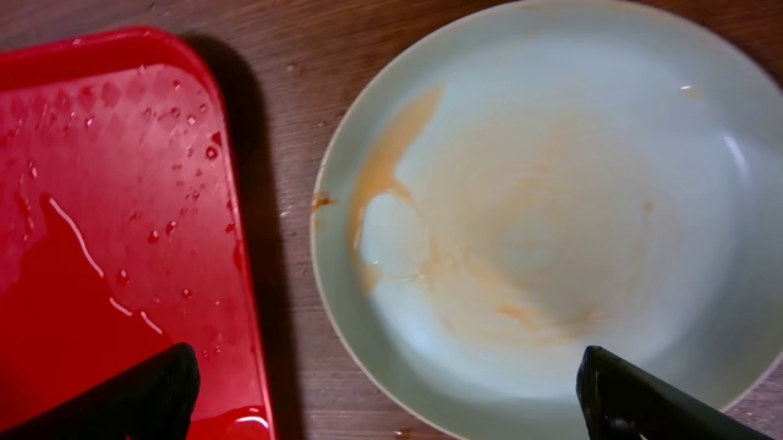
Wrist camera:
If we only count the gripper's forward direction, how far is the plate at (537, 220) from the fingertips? 3.6 inches.
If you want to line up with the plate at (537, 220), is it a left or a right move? For the plate at (537, 220), it's right.
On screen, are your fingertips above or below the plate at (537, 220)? In the picture, the fingertips are below the plate at (537, 220).
